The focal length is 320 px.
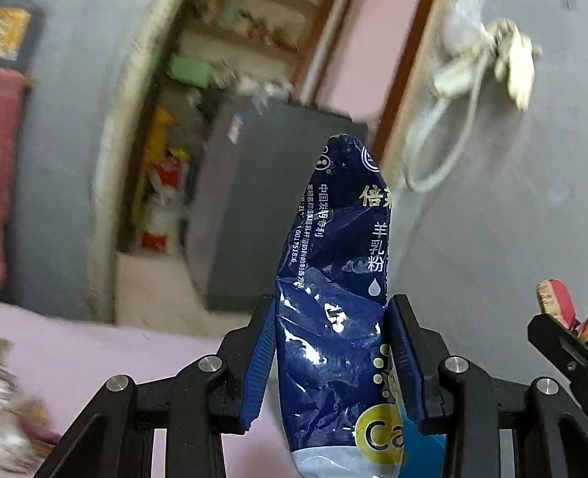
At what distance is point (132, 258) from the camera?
1.410 m

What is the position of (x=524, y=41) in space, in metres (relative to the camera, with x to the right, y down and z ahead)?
(0.578, -0.507, 0.538)

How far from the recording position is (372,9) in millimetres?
1338

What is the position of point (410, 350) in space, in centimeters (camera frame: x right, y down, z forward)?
(3.4, 3.4, 8.8)

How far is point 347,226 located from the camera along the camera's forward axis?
12.3 cm

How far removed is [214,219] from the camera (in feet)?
3.857

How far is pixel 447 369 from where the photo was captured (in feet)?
0.237

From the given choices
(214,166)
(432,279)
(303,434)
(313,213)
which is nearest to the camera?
(303,434)

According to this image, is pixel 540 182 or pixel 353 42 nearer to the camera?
pixel 540 182

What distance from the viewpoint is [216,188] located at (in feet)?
3.893

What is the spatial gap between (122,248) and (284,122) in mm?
1010

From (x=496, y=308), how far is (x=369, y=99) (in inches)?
40.31

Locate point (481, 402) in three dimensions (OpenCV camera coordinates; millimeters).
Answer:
(43, 40, 58)

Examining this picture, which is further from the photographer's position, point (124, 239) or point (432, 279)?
point (124, 239)

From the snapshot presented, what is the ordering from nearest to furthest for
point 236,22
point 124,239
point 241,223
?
point 241,223 < point 124,239 < point 236,22

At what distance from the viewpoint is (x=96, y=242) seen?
62.9 cm

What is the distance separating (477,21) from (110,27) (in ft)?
3.208

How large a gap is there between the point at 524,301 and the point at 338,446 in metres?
0.689

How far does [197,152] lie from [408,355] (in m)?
1.642

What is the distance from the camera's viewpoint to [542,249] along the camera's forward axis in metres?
0.545

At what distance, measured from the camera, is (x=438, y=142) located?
835mm

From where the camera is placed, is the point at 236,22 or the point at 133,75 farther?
the point at 236,22

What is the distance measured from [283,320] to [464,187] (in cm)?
81.0
